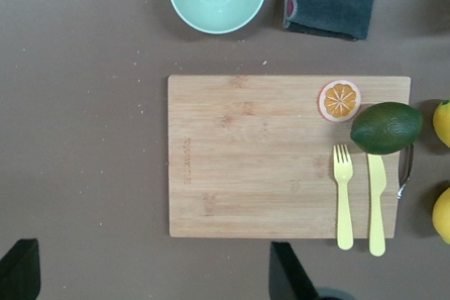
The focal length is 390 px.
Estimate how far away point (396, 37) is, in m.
0.527
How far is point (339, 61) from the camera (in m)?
0.535
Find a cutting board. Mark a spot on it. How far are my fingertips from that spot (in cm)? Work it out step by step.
Where the fingertips would meet: pixel (158, 251), depth ≈ 16.4 cm
Cutting board: pixel (263, 158), depth ≈ 54.8 cm
Ahead = object depth - fingertip depth = 54.8 - 16.4 = 38.4 cm
Right of the fingertips ≈ 12.3 cm
Down from the fingertips ≈ 0.9 cm
Straight-line distance = √(ahead² + right² + down²) = √(38.4² + 12.3² + 0.9²) = 40.3 cm
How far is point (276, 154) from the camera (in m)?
0.546
